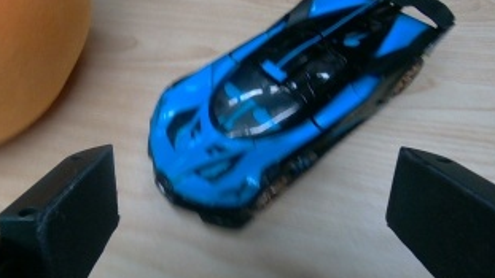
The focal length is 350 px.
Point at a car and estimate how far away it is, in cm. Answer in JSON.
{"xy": [253, 115], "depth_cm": 14.0}
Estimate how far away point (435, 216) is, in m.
0.077
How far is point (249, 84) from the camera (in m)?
0.146
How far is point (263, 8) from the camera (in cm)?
21.9
